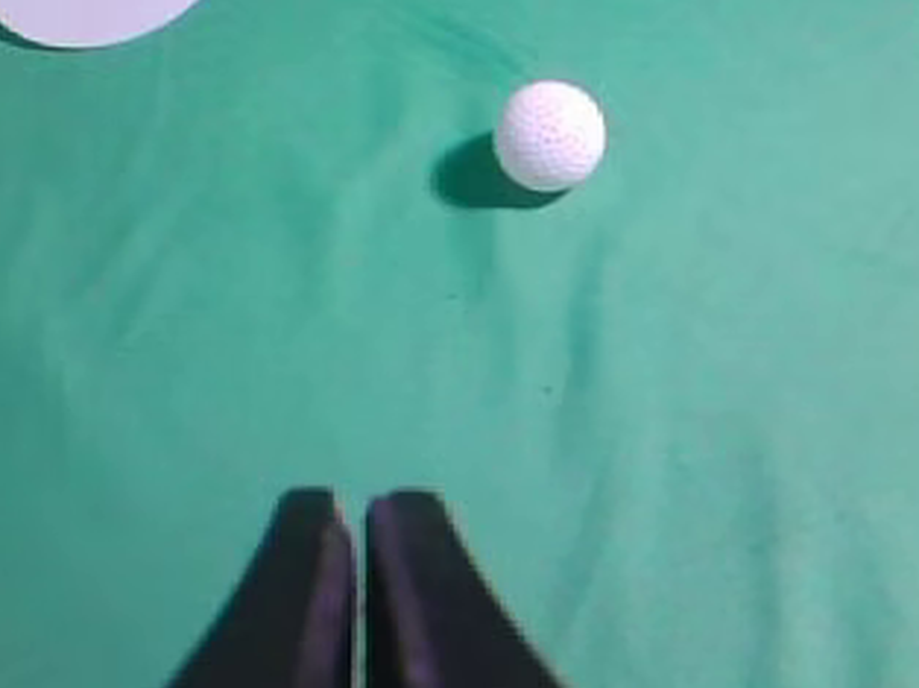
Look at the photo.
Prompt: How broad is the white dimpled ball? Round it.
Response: 4 cm

